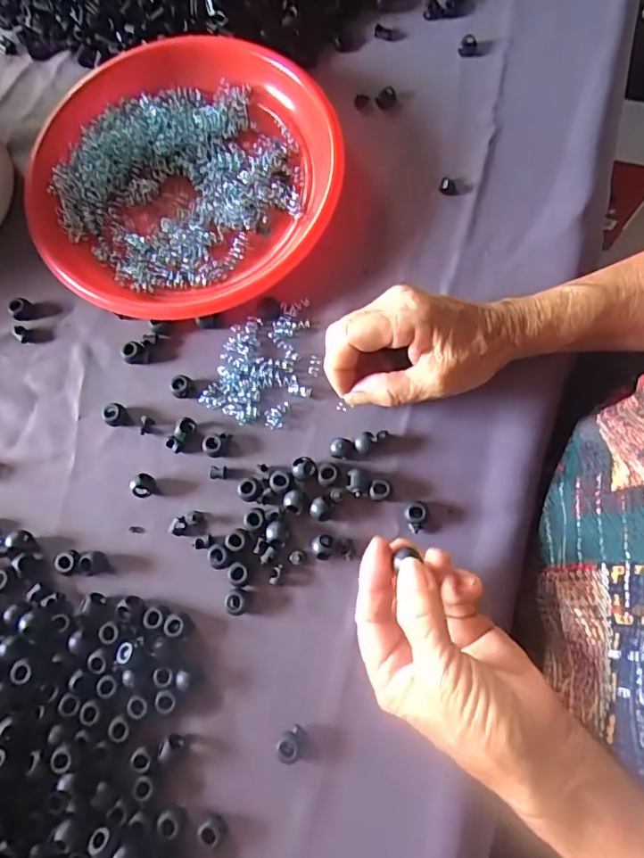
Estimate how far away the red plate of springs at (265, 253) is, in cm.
38.2
